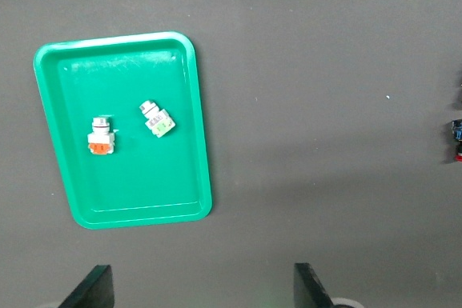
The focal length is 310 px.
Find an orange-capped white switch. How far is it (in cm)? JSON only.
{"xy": [102, 139], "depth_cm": 53.6}
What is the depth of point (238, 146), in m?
0.572
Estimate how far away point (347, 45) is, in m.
0.522
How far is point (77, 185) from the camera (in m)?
0.570
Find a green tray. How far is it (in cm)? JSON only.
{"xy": [153, 182], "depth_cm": 58.8}
